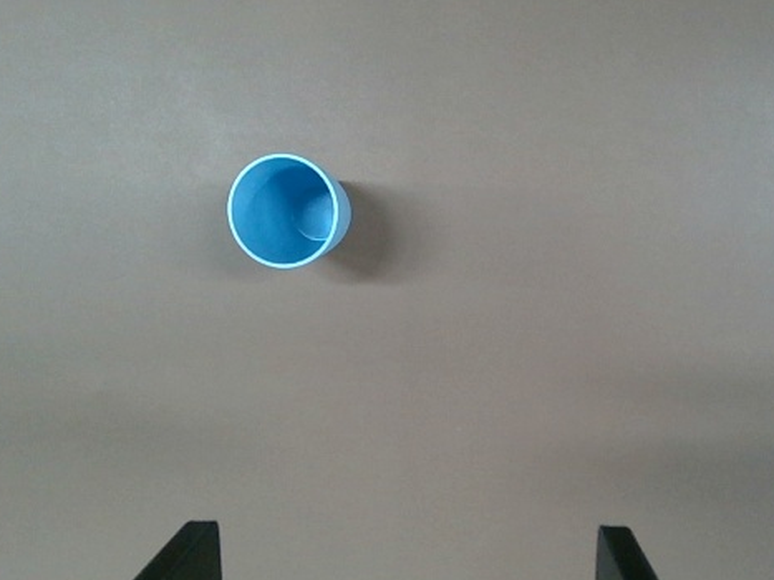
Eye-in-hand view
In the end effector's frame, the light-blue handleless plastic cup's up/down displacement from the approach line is 4 inches up.
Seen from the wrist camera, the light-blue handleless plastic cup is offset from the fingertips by 5 inches to the left.
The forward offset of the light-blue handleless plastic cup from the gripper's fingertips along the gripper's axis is 15 inches.
